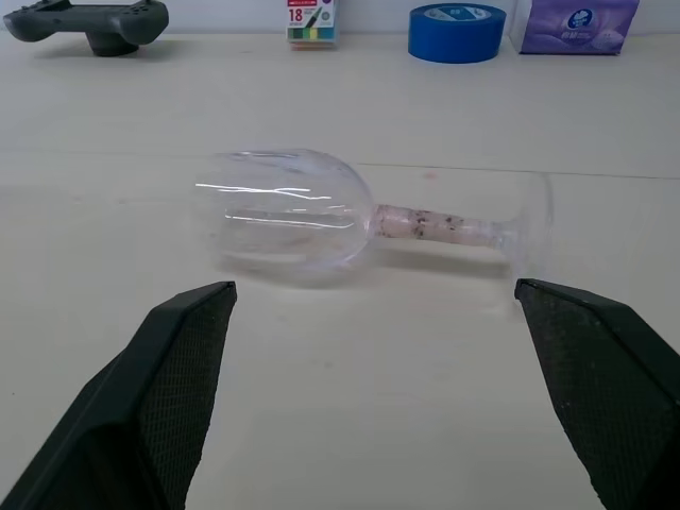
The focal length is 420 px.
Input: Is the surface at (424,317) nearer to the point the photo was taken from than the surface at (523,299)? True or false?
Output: False.
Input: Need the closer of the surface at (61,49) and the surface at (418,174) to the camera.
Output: The surface at (418,174).
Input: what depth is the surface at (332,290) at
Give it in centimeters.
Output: 22.2 centimetres.
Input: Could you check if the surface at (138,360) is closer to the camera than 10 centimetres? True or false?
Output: True.
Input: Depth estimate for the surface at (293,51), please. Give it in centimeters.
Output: 56.5 centimetres.
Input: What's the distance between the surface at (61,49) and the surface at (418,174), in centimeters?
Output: 59.4 centimetres.
